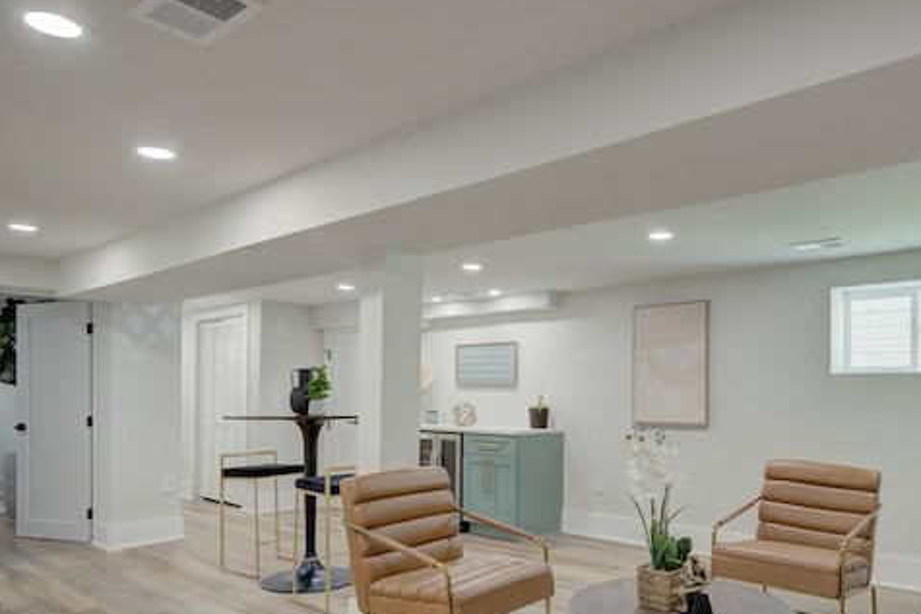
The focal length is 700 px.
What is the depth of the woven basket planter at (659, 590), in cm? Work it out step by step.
Edge pixels: (649, 564), (650, 610)
Real size ≈ 16.8 cm
Size in the image = √((650 − 649)² + (610 − 564)²) = 46 px
Distance from the camera = focal length × real size / size in the image = 700 × 16.8 / 46 = 255.7 cm
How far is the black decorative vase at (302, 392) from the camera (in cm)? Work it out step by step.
Edge pixels: (302, 368), (298, 415)
Real size ≈ 32.4 cm
Size in the image = √((302 − 298)² + (415 − 368)²) = 47 px
Distance from the camera = focal length × real size / size in the image = 700 × 32.4 / 47 = 482.6 cm
